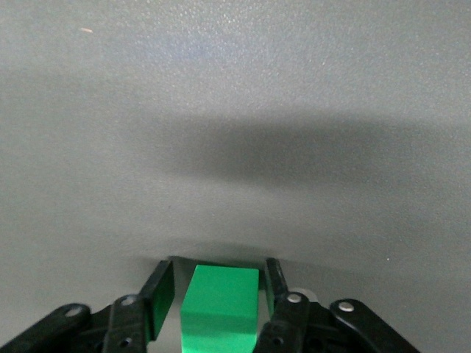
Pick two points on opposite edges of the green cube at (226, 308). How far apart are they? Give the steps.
Actual span ≈ 3.4 cm
Edge pixels: (180, 307), (257, 310)
Span in the image = √((257 - 180)² + (310 - 307)²) = 77 px
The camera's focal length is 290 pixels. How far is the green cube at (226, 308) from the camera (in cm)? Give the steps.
Distance = focal length × actual span / span in the image = 290 × 3.4 / 77 = 12.8 cm
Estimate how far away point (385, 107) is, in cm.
12.2
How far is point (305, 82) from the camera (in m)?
0.12
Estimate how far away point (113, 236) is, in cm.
15.5
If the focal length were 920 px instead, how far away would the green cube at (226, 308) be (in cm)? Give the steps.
Distance = focal length × actual span / span in the image = 920 × 3.4 / 77 = 40.6 cm
